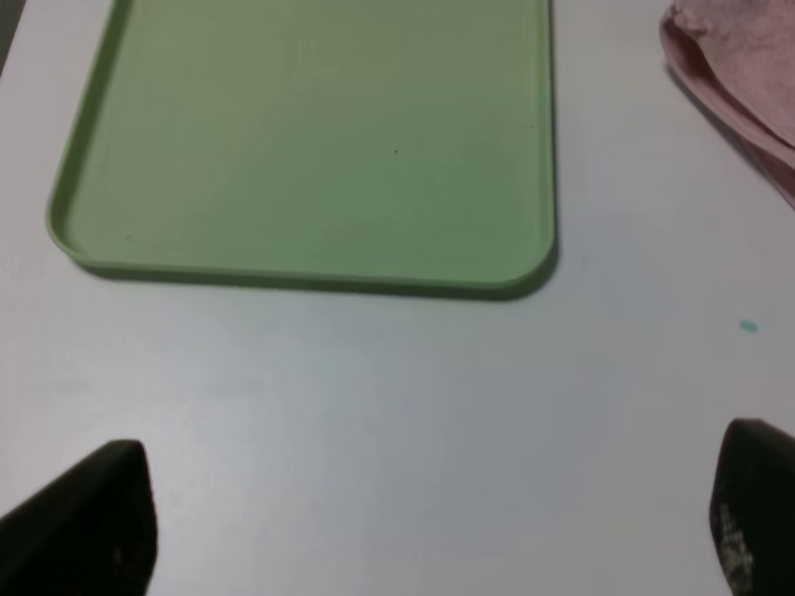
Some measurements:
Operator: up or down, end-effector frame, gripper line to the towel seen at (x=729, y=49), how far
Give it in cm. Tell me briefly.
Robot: Should be 3.9 centimetres up.
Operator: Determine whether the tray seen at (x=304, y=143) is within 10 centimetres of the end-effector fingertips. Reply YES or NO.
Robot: NO
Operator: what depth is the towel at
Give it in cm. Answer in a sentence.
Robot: Its depth is about 43.4 centimetres.
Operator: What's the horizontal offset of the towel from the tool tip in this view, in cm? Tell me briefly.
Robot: From here, 18.5 centimetres right.
